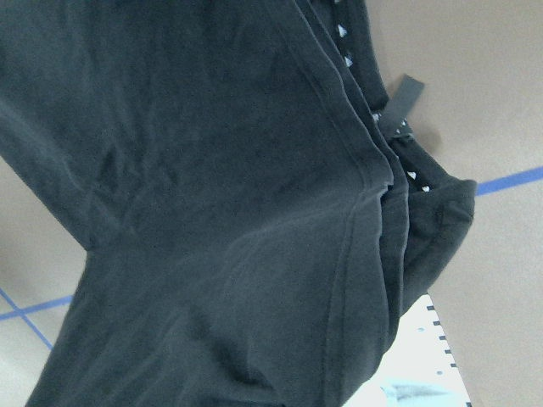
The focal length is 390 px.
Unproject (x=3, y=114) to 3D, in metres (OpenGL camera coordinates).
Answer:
(-0.251, 0.082, -0.365)

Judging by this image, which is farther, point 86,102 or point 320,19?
point 86,102

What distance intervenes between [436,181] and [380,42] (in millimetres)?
105

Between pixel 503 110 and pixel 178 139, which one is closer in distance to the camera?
pixel 503 110

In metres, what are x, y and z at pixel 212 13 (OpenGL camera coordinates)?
(-0.041, 0.131, -0.271)

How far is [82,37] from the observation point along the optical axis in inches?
12.13

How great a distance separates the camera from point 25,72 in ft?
1.109

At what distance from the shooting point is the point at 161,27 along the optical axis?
28.7 centimetres

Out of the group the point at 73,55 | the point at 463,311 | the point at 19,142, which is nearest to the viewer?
the point at 73,55

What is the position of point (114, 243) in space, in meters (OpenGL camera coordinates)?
(-0.163, -0.043, -0.406)

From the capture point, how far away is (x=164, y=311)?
35.5cm

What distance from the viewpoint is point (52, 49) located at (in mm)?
320

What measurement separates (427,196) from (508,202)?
0.072m

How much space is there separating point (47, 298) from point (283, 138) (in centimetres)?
38.9

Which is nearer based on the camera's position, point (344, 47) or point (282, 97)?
point (344, 47)

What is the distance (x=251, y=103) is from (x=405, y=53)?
11.3 centimetres

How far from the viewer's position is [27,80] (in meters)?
0.341

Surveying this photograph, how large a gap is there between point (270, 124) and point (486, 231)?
19.0 cm

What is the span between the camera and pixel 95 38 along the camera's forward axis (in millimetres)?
305

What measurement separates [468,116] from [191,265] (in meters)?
0.258

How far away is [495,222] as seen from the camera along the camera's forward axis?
0.304 metres

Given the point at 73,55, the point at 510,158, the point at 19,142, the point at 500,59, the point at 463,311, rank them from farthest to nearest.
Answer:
1. the point at 19,142
2. the point at 463,311
3. the point at 73,55
4. the point at 510,158
5. the point at 500,59

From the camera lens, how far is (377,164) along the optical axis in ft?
0.955
